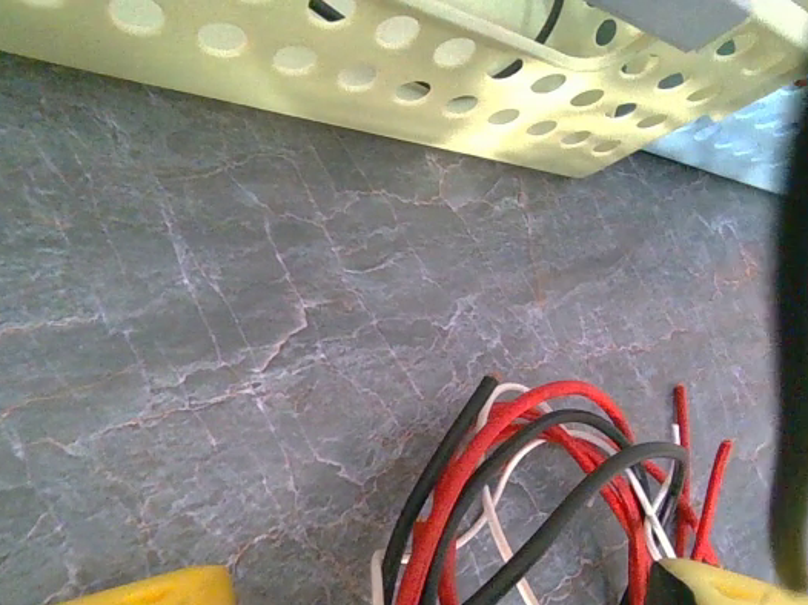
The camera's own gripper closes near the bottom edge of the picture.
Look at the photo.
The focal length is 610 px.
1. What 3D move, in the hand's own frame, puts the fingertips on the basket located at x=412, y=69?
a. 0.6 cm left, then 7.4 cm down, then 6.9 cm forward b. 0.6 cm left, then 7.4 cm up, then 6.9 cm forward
b
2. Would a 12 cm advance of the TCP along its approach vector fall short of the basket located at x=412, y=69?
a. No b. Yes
a
